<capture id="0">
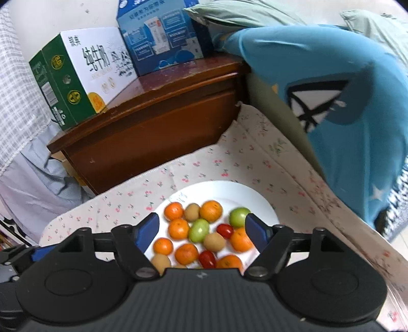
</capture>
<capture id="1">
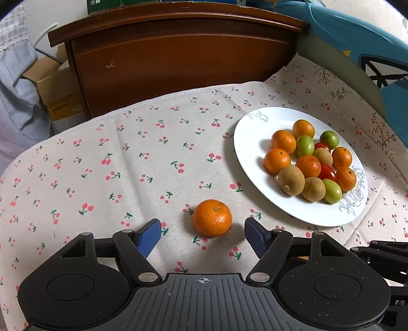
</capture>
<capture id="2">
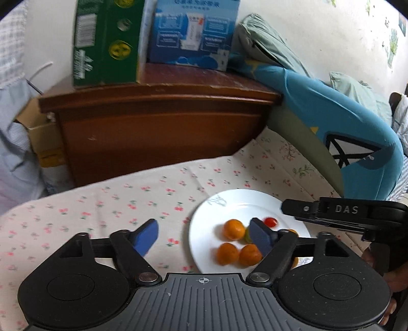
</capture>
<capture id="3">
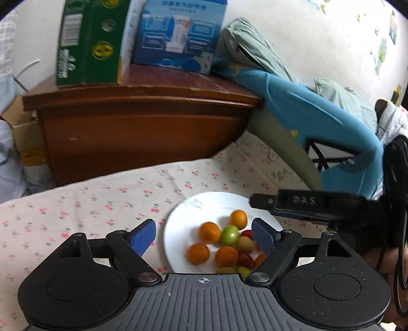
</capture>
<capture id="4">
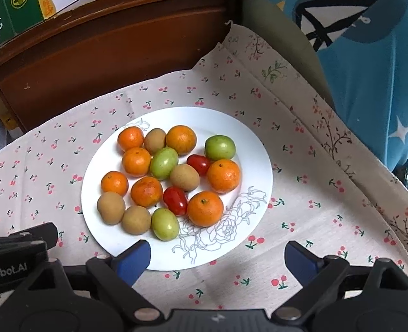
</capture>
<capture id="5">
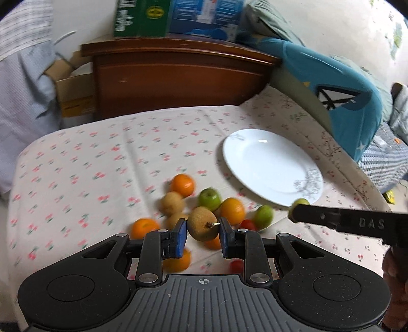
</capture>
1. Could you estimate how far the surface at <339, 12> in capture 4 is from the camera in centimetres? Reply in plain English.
Looks like 14.8 centimetres.
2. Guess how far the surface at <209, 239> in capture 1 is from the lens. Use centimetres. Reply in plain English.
Approximately 16.1 centimetres.
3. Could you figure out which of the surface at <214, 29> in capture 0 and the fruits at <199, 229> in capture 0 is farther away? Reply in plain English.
Probably the surface at <214, 29> in capture 0.
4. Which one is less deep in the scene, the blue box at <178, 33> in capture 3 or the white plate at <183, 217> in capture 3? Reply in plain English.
the white plate
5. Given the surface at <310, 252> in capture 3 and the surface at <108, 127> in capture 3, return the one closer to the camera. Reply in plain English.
The surface at <310, 252> in capture 3 is closest.
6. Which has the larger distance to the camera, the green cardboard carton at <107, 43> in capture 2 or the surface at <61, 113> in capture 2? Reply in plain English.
Looks like the surface at <61, 113> in capture 2.
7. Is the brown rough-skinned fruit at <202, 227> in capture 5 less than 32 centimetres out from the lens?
Yep
